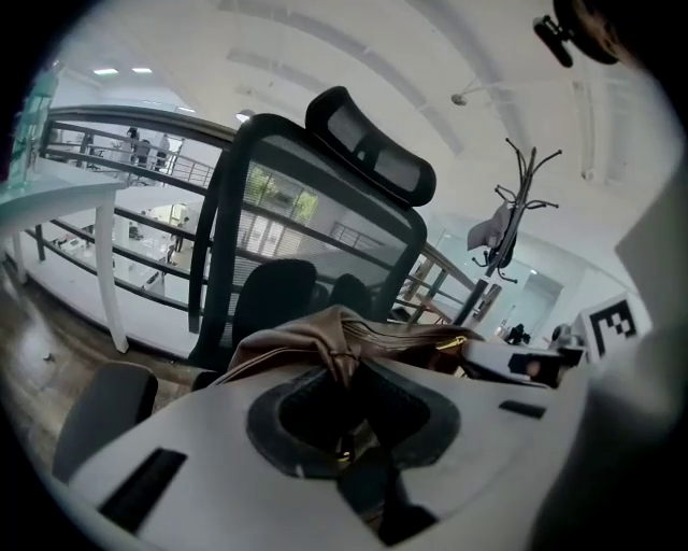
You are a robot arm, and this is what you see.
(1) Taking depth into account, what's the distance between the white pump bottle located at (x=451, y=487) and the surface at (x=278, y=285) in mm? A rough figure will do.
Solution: can't see any white pump bottle
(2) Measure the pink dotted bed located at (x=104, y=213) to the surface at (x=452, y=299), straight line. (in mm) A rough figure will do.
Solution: not in frame
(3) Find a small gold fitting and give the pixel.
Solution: (x=457, y=342)
